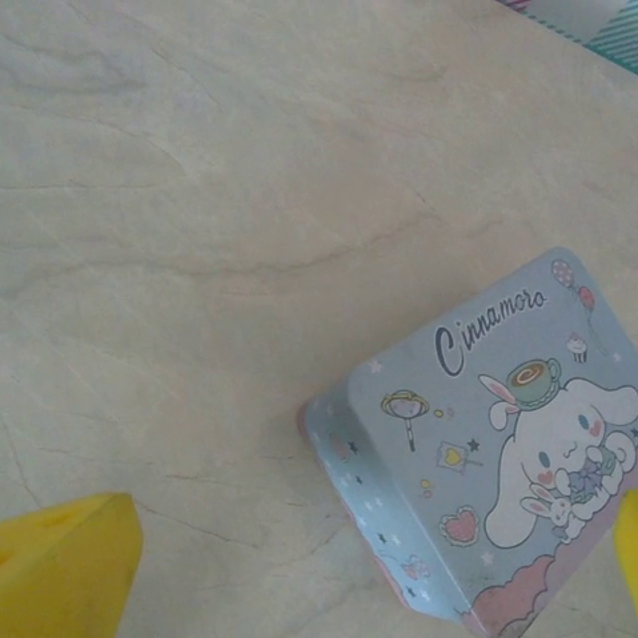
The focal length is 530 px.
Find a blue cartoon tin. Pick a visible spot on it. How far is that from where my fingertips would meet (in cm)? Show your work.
Where the fingertips would meet: pixel (376, 519), depth ≈ 9.3 cm
Blue cartoon tin: pixel (481, 449), depth ≈ 23.2 cm
Ahead = object depth − fingertip depth = 23.2 − 9.3 = 13.9 cm
Right of the fingertips ≈ 4.8 cm
Down from the fingertips ≈ 2.2 cm
Total distance = √(ahead² + right² + down²) = √(13.9² + 4.8² + 2.2²) = 14.9 cm
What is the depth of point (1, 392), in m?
0.23
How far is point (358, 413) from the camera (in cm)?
21.2
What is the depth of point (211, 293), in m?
0.28
